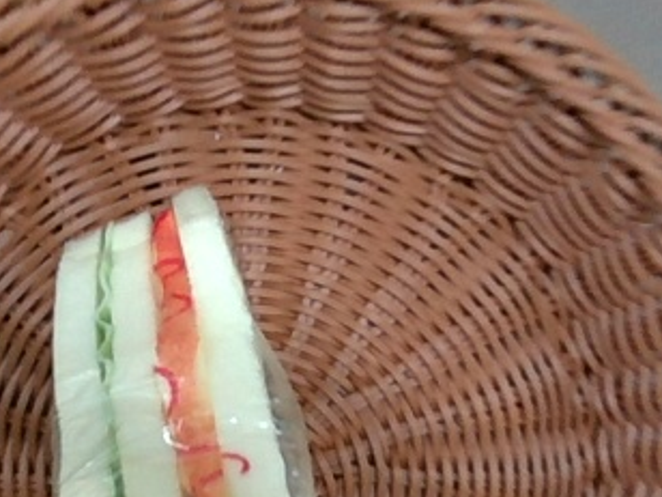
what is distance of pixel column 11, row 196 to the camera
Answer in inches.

~9.6 inches

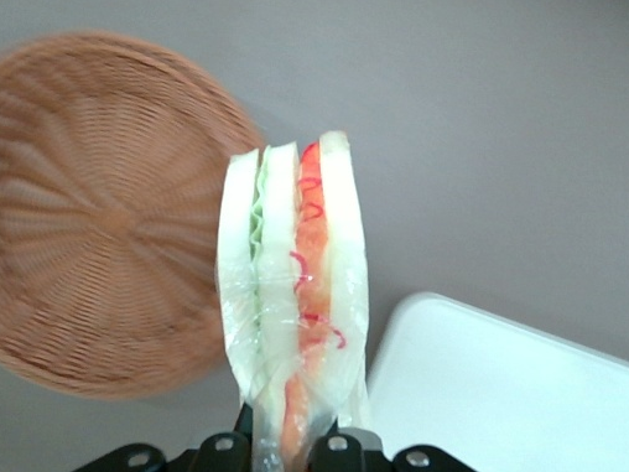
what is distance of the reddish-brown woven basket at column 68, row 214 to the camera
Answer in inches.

~17.1 inches

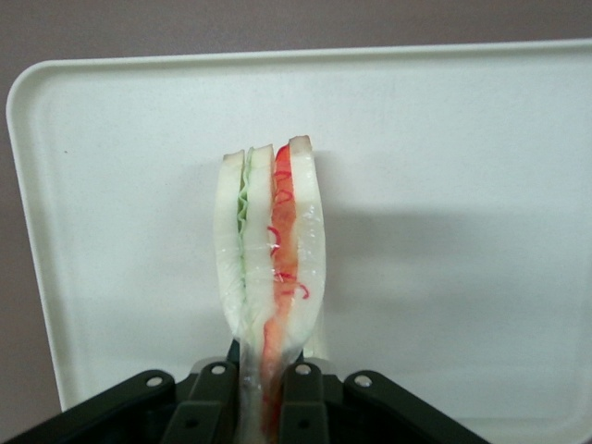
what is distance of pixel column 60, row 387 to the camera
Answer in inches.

~10.4 inches

